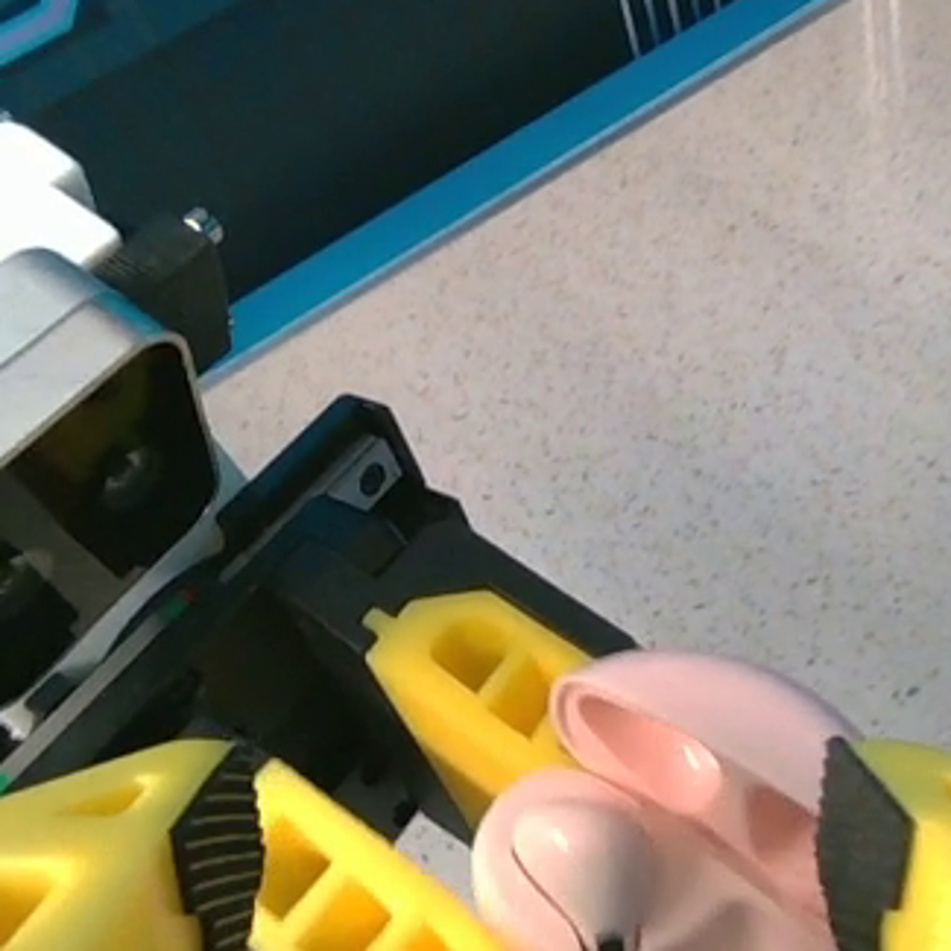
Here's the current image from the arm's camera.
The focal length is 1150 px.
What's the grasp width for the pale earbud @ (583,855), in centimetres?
1.3 cm
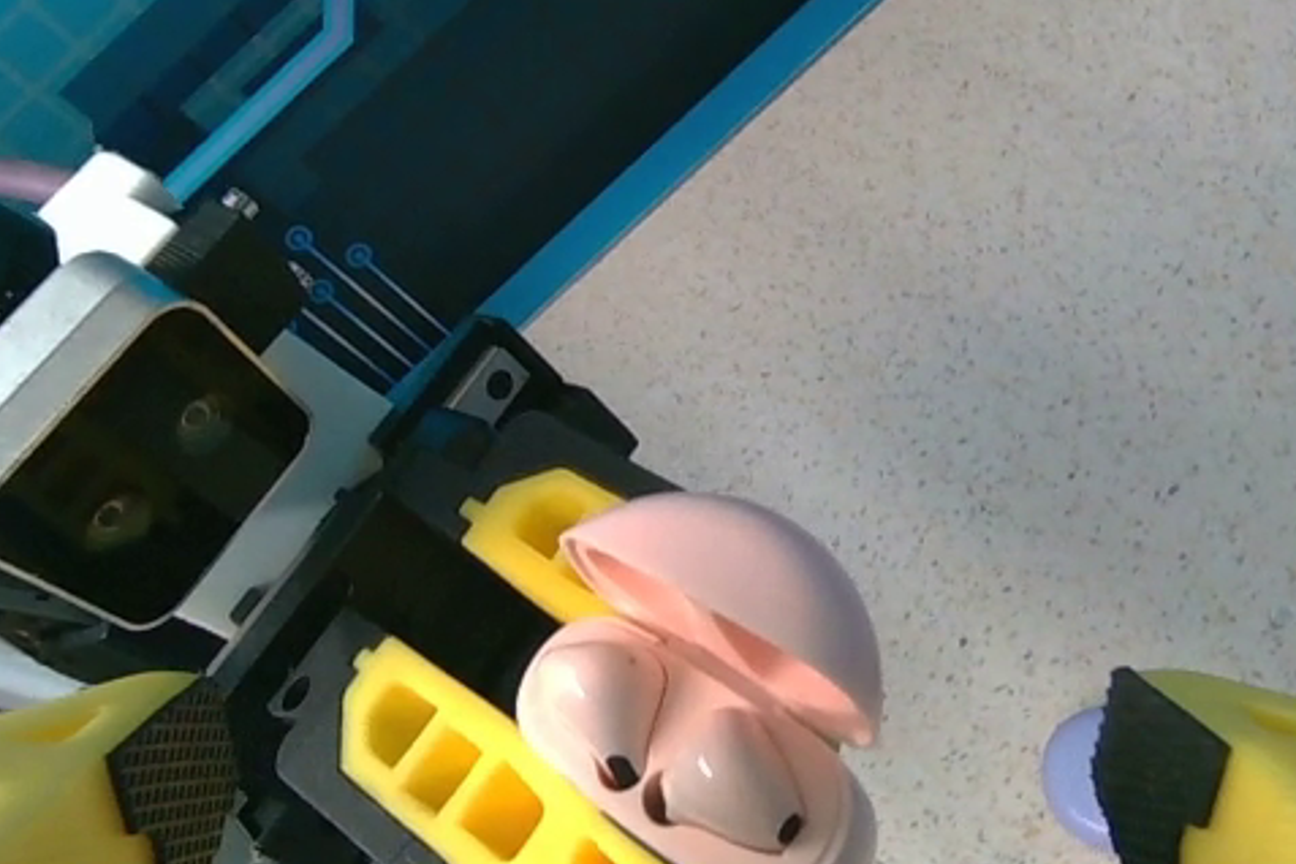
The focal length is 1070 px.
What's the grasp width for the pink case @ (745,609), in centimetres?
4.1 cm
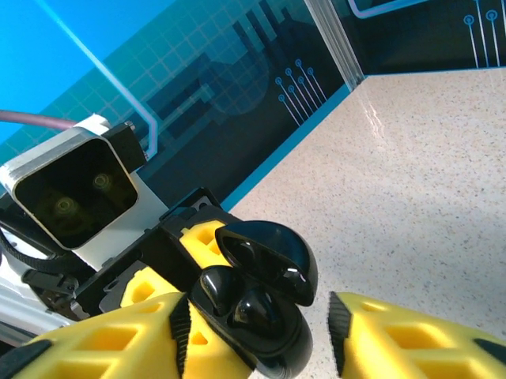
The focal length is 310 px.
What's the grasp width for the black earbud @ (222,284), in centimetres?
1.3 cm
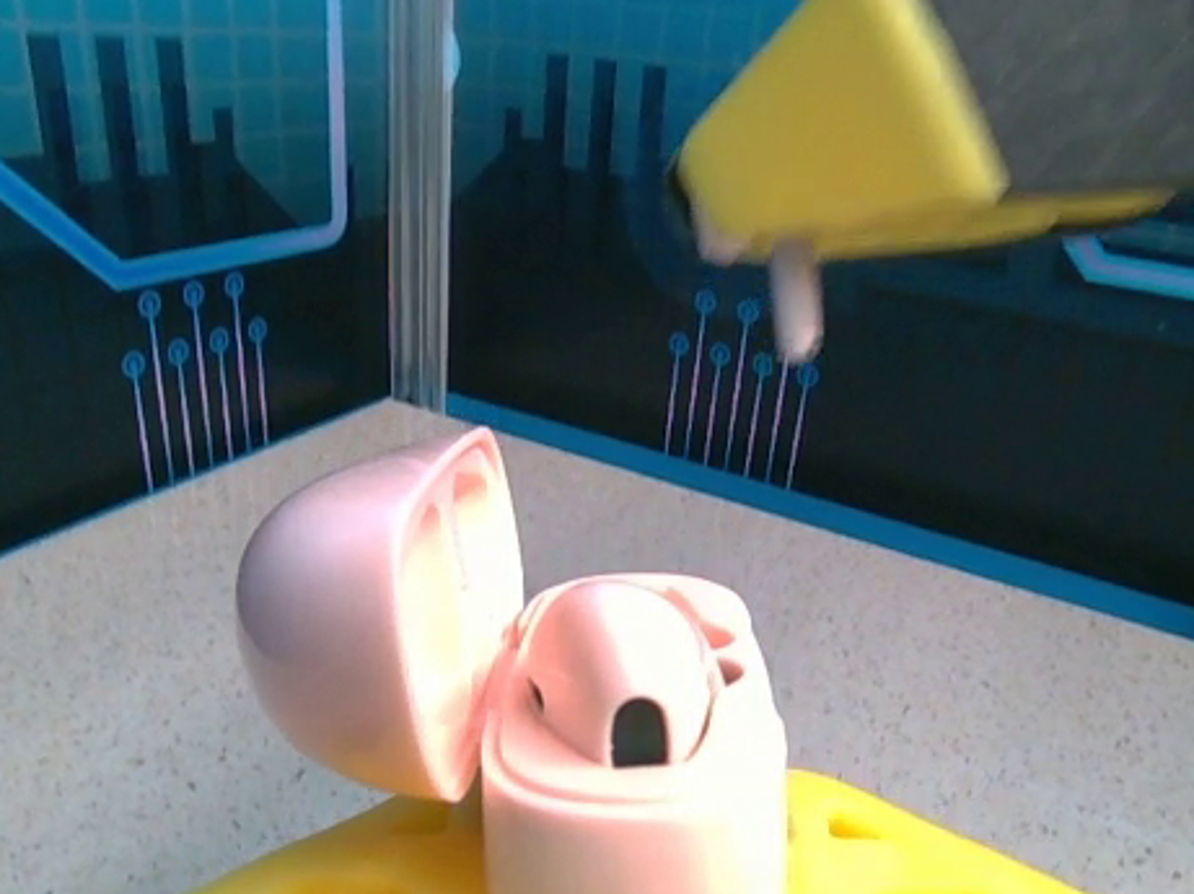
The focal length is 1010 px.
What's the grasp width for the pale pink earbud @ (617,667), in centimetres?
1.4 cm
